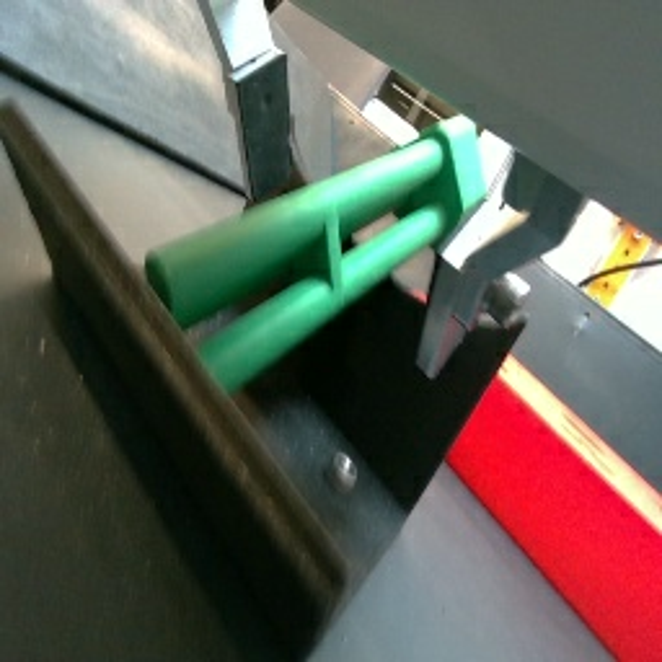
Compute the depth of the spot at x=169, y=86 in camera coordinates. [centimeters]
Looks like 34.2 cm.
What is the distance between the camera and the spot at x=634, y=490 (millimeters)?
Close to 245 mm.
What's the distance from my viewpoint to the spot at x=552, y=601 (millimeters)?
The depth is 194 mm.
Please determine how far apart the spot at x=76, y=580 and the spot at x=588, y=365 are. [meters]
~0.557 m
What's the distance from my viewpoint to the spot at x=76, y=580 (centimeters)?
It's roughly 7.3 cm from the lens.
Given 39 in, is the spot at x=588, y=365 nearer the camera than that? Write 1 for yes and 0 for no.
1
